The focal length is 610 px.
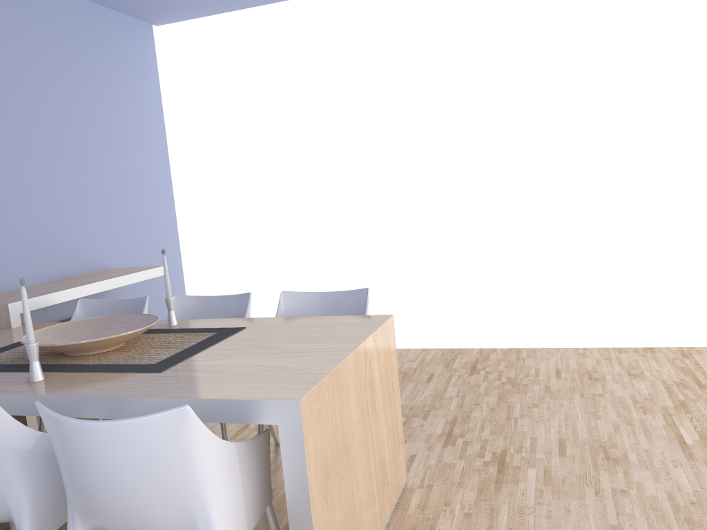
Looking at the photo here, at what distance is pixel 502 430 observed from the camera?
301 centimetres

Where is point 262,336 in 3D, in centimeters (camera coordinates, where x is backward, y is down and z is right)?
(-232, 27, -35)

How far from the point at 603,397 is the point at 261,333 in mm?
2013

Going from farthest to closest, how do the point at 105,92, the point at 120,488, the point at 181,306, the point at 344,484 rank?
the point at 105,92, the point at 181,306, the point at 344,484, the point at 120,488

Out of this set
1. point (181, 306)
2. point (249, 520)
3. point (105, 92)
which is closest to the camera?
point (249, 520)

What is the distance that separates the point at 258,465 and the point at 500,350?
119 inches

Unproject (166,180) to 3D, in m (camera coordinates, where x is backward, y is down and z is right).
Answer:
(-5.01, -0.69, -1.53)

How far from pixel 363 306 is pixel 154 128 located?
9.70ft

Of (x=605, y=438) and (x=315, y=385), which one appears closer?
(x=315, y=385)

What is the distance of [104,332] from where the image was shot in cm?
250

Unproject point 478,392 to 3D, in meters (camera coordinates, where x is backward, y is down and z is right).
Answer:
(-3.58, 0.75, 0.73)

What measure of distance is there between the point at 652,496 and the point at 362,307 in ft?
4.49

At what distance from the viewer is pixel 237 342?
226 cm

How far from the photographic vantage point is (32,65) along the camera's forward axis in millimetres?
3753

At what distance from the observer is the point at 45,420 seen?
148cm

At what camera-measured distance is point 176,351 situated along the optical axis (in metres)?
2.19

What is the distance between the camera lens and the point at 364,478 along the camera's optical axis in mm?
2032

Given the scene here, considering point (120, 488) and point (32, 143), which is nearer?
point (120, 488)

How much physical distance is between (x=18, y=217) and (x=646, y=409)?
11.9ft

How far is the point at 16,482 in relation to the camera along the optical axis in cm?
162

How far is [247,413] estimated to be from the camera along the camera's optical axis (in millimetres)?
1611

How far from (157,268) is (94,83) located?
1391 millimetres
